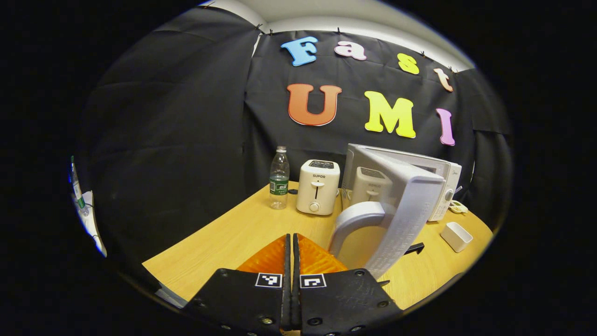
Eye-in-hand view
what is distance between point (178, 229) and point (272, 59)
a. 1219 millimeters
b. 731 millimeters
Answer: a
How far away from the viewer does point (272, 59) sit?
a. 1300 millimeters
b. 680 millimeters
c. 2484 millimeters
Answer: b
Which has the larger distance to the camera, point (178, 229) or point (377, 105)?
a. point (377, 105)
b. point (178, 229)
Answer: a
which is nearer, point (218, 235) or point (271, 141)
a. point (271, 141)
b. point (218, 235)
Answer: b
